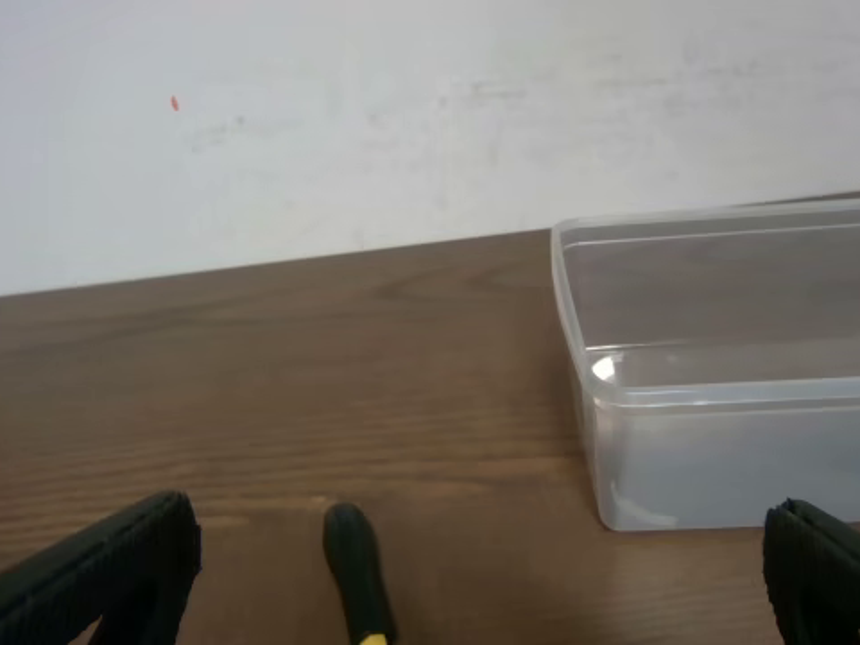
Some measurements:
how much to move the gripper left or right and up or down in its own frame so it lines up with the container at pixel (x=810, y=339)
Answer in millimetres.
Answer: right: 233 / down: 118
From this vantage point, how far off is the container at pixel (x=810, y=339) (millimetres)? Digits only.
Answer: 410
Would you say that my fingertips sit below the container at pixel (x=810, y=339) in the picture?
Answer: yes
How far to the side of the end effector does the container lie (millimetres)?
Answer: right: 233
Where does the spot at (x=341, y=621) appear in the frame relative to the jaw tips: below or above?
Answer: below
